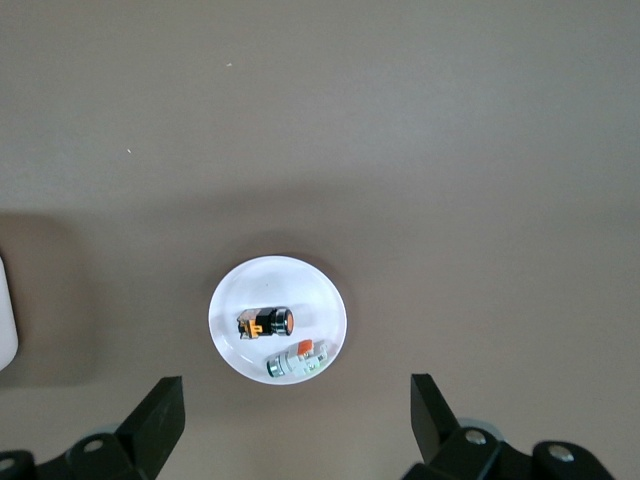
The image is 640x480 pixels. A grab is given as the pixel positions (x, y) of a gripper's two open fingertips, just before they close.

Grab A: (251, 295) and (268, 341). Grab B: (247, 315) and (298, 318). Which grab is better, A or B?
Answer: A

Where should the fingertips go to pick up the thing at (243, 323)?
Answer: [[256, 294], [288, 340]]

